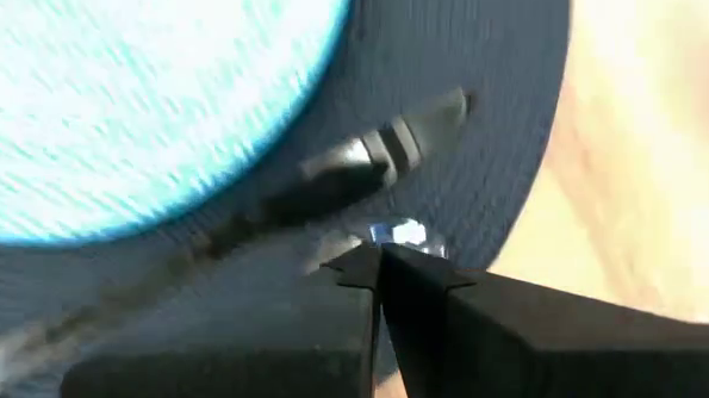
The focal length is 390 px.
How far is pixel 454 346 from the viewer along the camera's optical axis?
0.06m

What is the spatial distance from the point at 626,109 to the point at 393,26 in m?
0.11

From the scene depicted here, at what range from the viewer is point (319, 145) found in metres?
0.15

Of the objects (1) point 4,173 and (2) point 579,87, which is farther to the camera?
(2) point 579,87

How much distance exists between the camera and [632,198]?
6.64 inches

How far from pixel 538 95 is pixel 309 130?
0.10 m

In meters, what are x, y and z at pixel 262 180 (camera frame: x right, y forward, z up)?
(-0.036, 0.151, 0.007)

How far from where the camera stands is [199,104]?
14.0 cm

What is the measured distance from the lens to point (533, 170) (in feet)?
0.53

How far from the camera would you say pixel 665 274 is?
170 millimetres

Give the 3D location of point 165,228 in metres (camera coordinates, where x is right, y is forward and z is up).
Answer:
(-0.074, 0.150, -0.011)

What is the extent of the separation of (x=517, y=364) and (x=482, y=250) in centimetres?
11.9

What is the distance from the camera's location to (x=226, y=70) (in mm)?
140

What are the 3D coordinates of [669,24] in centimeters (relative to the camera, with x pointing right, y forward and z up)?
(13.5, 16.8, 7.5)

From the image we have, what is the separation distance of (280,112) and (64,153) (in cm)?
8.1

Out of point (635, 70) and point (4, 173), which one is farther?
point (635, 70)

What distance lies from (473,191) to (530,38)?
0.07 metres

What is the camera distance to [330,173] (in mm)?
153

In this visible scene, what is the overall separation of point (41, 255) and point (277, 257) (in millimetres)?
93

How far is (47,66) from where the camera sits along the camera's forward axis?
14.3 cm

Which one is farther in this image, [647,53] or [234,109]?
[647,53]
